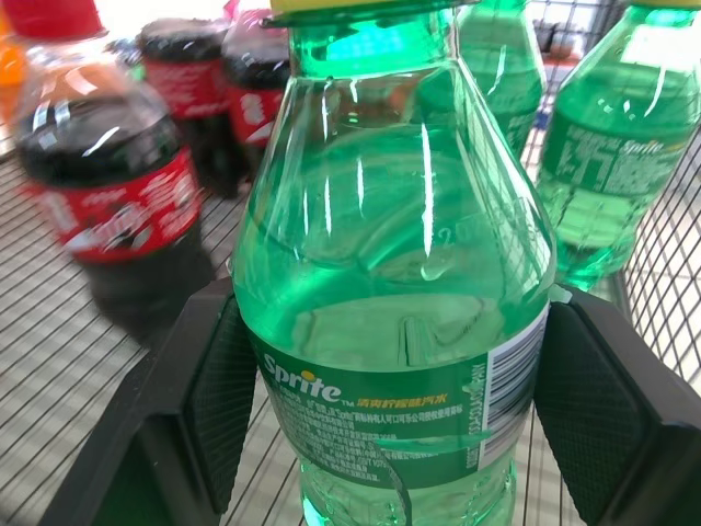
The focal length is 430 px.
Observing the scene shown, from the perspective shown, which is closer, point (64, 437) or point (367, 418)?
point (367, 418)

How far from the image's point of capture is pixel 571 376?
0.073 metres

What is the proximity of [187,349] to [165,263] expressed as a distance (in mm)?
146

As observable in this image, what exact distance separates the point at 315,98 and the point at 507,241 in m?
0.038

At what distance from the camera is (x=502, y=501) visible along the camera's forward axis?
9.5cm

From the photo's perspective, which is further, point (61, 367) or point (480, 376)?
point (61, 367)

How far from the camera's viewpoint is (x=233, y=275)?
2.95 inches

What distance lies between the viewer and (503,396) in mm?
70

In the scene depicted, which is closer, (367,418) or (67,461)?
(367,418)

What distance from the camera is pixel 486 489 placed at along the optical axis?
0.286ft

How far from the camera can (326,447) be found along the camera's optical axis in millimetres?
75

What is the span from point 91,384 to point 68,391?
1.1 cm

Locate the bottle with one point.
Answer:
(399, 285)

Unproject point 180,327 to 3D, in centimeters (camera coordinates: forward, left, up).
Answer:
(7.0, 2.7, -1.1)

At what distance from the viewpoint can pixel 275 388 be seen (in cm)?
7.4

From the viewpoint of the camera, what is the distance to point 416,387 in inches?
2.48

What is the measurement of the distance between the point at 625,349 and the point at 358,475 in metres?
0.049

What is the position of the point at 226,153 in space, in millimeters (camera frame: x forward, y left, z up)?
(298, 84, 76)
